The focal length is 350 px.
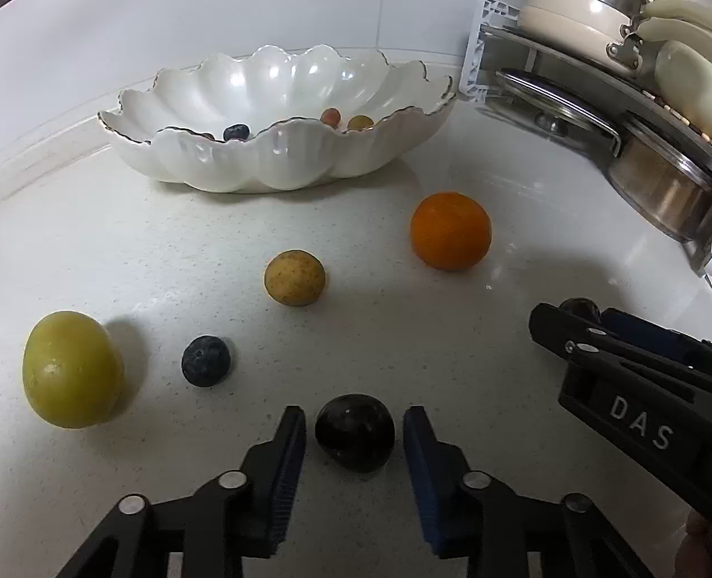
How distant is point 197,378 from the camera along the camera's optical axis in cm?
12.5

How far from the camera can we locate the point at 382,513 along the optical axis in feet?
0.339

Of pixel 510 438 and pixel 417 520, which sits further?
pixel 510 438

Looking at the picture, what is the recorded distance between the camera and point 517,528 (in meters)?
0.051

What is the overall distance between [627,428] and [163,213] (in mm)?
267

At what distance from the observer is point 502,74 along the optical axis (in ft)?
1.061

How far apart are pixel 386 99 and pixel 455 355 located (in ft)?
0.851

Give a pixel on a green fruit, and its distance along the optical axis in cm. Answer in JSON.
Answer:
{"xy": [72, 368], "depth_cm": 9.1}

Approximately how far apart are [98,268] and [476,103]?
19.81 inches

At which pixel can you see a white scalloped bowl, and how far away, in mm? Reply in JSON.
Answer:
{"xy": [279, 159], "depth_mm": 169}

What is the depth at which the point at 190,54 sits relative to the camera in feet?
0.972

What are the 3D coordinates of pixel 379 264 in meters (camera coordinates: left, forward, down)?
(-0.013, 0.187, -0.013)

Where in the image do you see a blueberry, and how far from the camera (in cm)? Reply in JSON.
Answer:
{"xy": [206, 360], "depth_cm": 12.7}

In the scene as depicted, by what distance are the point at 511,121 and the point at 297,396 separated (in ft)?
1.521

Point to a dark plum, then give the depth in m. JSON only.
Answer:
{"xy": [355, 432], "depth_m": 0.100}

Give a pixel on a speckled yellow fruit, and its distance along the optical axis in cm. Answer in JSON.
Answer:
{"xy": [294, 277], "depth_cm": 15.0}

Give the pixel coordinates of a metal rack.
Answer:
(640,92)

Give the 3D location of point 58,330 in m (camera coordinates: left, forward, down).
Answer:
(0.111, 0.093, 0.012)

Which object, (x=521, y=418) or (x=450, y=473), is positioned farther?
(x=521, y=418)

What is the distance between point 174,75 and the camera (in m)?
0.272

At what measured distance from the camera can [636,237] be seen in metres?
0.251

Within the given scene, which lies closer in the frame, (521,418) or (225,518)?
(225,518)

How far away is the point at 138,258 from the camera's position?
0.595ft
